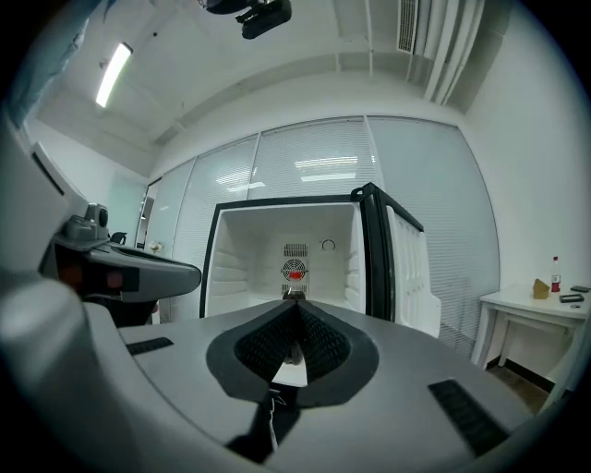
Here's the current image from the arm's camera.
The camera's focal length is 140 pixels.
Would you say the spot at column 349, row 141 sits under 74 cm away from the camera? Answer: no
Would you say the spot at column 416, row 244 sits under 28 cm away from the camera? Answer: no
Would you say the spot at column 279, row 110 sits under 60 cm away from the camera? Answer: no
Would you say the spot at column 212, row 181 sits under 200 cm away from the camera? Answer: yes
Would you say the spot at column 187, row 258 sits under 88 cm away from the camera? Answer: no
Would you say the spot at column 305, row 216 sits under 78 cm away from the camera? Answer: yes
